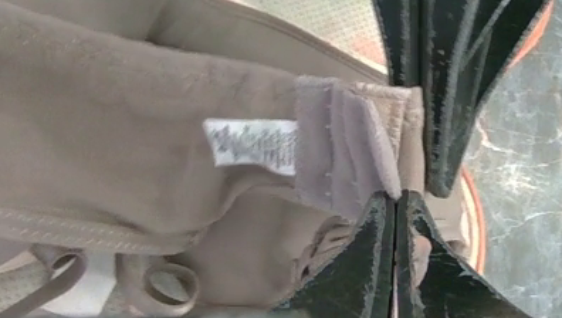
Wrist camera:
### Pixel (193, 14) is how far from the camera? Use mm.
256 mm, roughly.

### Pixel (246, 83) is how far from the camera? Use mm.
166 mm, roughly.

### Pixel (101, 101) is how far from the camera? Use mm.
180 mm, roughly.

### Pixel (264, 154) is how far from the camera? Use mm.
170 mm, roughly.

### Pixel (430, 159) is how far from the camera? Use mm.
167 mm, roughly.

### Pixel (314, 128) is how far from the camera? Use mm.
157 mm, roughly.

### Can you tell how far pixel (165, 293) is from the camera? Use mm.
233 mm.

